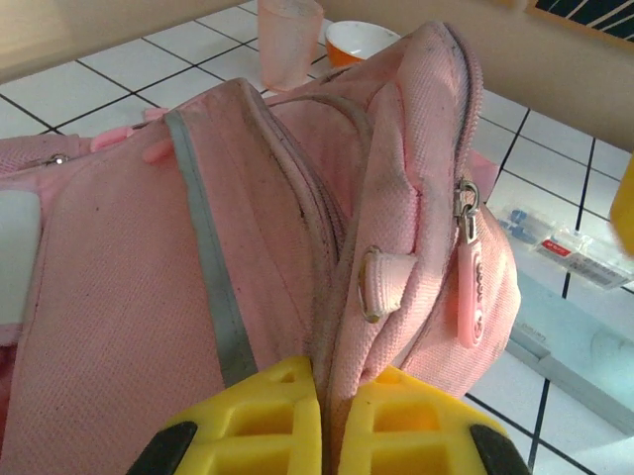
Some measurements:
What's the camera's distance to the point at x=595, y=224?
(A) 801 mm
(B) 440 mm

B

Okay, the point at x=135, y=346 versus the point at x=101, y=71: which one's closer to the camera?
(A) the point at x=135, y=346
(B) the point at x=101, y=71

A

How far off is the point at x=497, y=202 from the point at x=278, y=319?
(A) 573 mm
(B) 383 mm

B

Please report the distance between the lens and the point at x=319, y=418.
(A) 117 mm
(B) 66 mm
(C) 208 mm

B

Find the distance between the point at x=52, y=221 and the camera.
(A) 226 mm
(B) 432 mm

A

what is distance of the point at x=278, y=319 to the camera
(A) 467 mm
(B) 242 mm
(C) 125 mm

C

